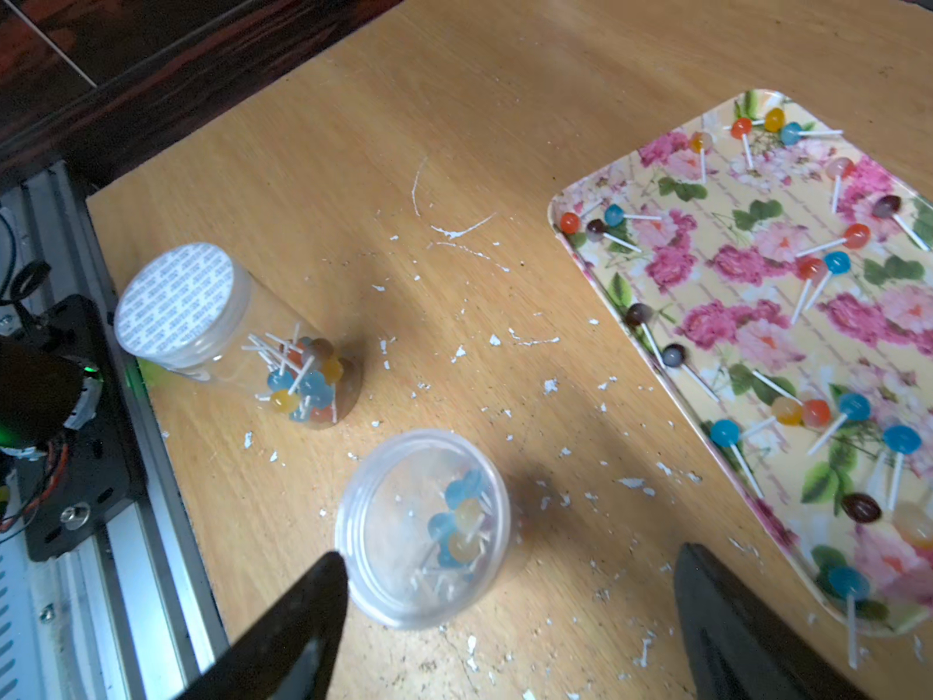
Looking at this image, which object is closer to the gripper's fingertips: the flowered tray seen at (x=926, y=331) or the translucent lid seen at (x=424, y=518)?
translucent lid
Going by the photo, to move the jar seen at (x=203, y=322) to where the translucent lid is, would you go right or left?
right
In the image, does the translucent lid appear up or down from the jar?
down
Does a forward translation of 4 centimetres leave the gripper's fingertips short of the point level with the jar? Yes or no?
Yes
